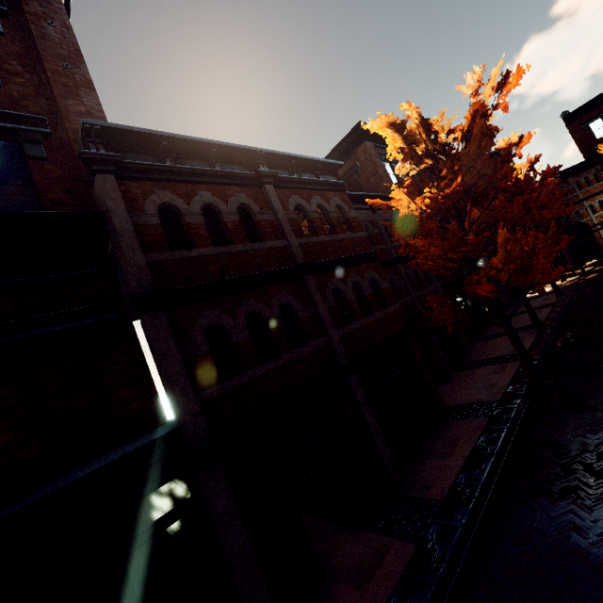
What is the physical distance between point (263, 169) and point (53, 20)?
5506 mm

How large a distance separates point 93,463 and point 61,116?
675 cm

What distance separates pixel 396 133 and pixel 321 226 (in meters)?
4.34

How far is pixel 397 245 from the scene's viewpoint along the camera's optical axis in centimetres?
1561

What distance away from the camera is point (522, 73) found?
880cm

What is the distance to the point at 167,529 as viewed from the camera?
505 cm

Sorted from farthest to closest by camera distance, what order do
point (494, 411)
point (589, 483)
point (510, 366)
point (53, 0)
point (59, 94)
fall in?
point (510, 366), point (494, 411), point (53, 0), point (59, 94), point (589, 483)

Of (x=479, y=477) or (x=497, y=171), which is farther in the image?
(x=497, y=171)

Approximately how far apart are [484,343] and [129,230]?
61.0 ft

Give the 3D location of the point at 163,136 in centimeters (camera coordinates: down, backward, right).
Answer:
(-358, -653, -299)

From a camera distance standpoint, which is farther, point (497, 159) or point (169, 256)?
point (497, 159)

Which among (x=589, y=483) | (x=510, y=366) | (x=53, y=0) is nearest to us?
(x=589, y=483)

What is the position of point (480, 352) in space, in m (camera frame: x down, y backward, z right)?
(2.72, -15.98, 9.52)

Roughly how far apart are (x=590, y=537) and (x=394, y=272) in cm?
1108

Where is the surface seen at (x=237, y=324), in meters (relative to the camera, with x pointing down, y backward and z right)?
(0.49, -6.45, -1.36)

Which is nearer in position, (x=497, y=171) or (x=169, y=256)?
(x=169, y=256)

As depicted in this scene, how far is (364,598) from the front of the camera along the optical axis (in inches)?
200

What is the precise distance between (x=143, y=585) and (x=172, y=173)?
7.53 meters

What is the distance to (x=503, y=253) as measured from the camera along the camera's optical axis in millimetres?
9414

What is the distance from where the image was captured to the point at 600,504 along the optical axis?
16.8 feet

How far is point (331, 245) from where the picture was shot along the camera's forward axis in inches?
373

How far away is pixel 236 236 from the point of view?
7293 millimetres

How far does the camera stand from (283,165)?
938cm
